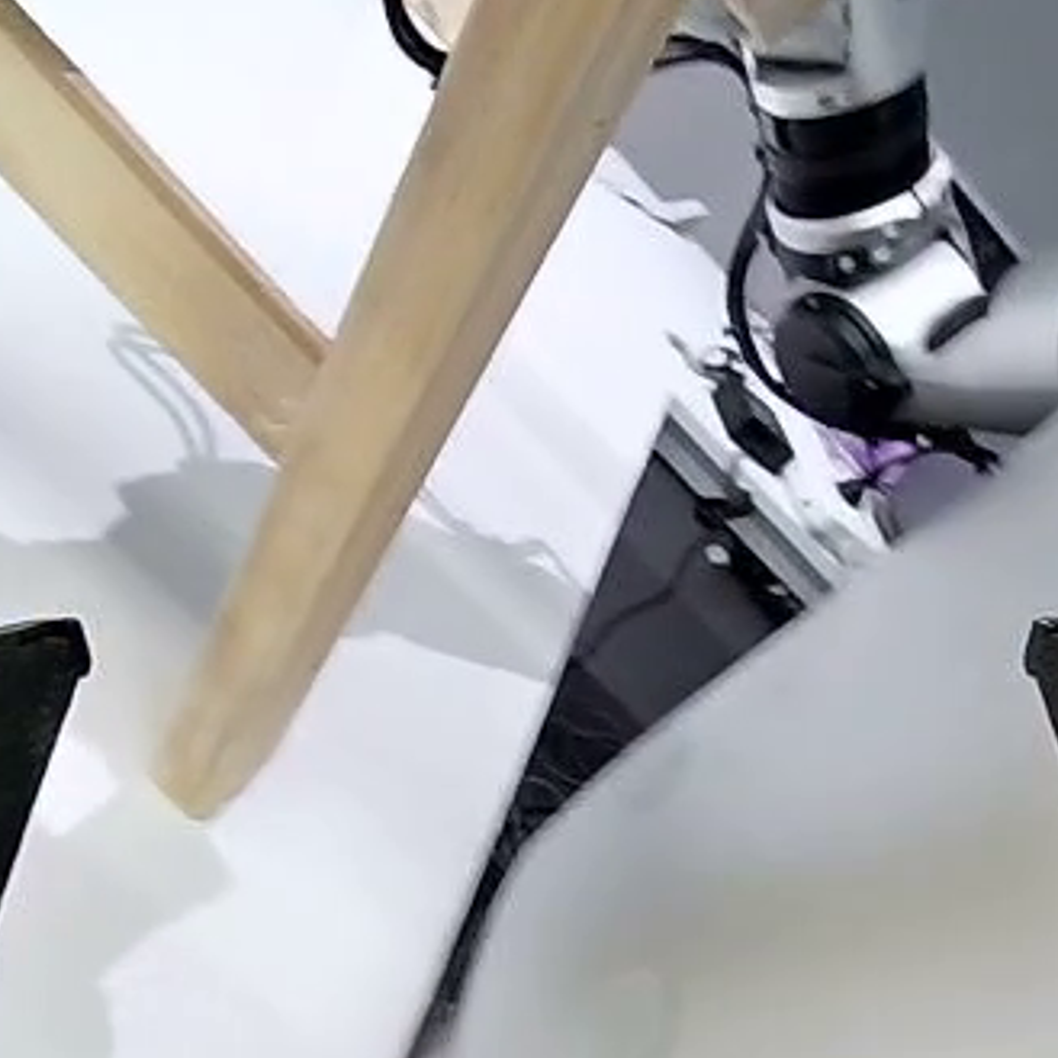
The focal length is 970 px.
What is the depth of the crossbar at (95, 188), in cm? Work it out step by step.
Actual size ≈ 2.8 cm
Edge pixels: (52, 229), (144, 143)
Apparent size = √((144 - 52)² + (229 - 143)²) = 126 px
Depth = focal length · actual size / apparent size = 970 · 2.8 / 126 = 21.6 cm
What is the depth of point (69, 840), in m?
0.22
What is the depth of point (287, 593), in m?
0.21
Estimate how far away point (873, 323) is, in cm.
39.0
